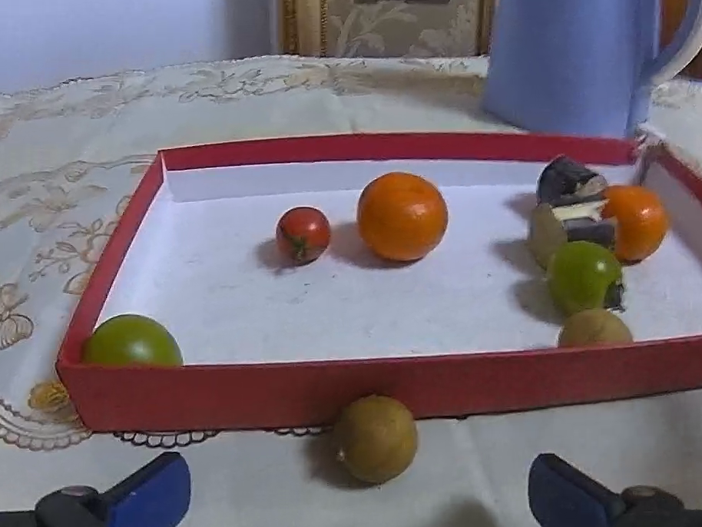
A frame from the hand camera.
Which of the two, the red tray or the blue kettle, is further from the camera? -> That's the blue kettle.
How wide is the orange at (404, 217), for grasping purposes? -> Probably around 0.042 m.
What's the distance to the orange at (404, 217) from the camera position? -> Close to 0.255 m.
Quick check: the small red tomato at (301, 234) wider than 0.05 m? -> no
